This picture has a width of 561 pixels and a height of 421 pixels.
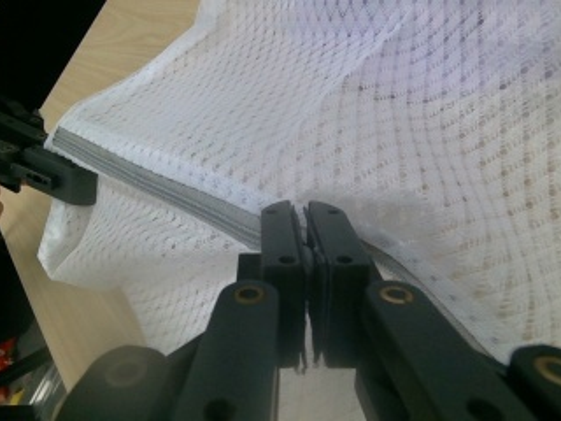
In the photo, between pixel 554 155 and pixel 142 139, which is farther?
pixel 142 139

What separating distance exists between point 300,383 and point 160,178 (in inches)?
3.79

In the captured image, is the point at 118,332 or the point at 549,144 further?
the point at 118,332

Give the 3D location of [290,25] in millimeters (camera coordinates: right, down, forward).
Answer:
(5, -99, 204)

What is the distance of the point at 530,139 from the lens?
12.5cm

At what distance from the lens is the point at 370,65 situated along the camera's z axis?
0.549 ft

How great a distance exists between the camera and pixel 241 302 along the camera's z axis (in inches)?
2.60

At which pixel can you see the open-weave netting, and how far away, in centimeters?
(456, 123), 14.1 centimeters

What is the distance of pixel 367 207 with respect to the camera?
4.76 inches

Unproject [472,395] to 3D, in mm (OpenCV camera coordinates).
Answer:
(23, 23, 47)

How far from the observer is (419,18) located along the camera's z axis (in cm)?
15.3

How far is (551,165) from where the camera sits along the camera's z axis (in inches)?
4.72

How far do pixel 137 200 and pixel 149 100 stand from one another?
6.3cm

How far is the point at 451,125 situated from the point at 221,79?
0.413ft

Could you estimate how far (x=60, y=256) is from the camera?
183mm

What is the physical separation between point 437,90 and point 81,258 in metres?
0.177

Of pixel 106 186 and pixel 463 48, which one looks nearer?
pixel 463 48

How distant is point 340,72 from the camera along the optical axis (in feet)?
0.581
